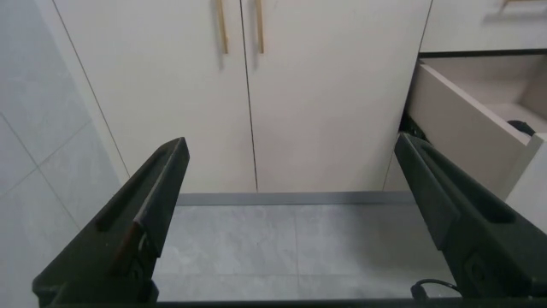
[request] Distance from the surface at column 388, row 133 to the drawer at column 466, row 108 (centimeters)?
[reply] It comes to 27.9 cm.
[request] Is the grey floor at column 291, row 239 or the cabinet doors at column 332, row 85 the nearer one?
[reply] Pretty sure it's the cabinet doors.
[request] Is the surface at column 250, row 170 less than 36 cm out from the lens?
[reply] no
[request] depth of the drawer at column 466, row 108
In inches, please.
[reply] Its depth is about 21.1 in.
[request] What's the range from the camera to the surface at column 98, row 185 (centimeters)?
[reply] 79.0 cm.
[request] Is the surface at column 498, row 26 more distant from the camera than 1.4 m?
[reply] no
